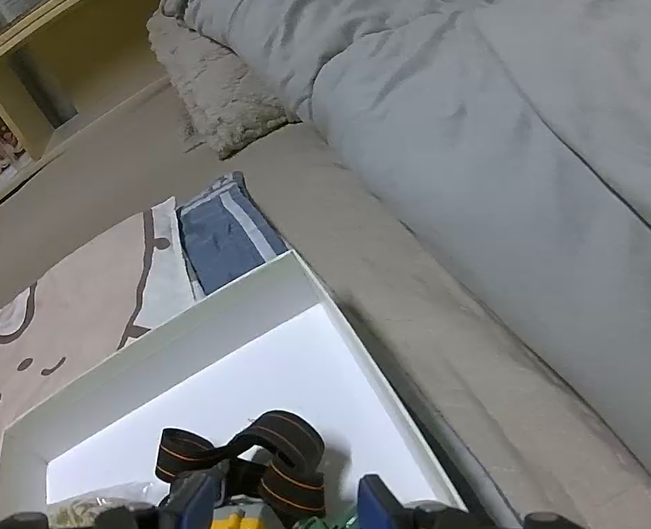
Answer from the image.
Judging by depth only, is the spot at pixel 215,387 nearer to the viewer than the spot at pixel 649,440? No
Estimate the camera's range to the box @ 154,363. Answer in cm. 34.6
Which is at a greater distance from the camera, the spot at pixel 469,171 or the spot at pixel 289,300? spot at pixel 289,300
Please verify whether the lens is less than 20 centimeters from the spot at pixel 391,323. No
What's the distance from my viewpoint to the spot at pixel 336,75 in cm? 47.8
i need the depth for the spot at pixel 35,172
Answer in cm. 97.5
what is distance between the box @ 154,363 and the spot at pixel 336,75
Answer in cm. 31.7
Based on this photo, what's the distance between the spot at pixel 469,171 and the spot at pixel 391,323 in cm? 12.0
